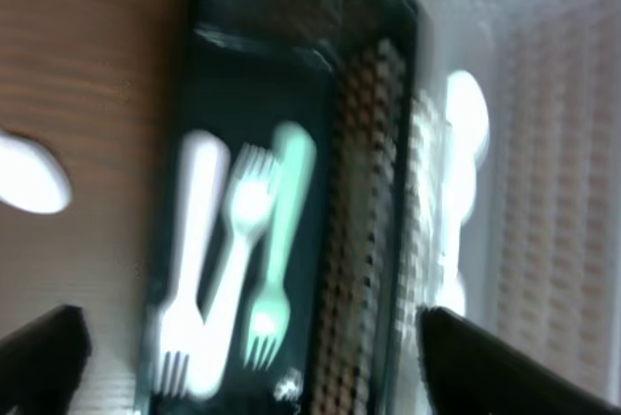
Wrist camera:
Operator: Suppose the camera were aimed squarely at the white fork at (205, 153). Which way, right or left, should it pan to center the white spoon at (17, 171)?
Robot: left
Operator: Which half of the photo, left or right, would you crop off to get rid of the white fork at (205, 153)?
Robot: left
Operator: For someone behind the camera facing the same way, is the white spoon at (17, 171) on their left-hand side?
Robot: yes
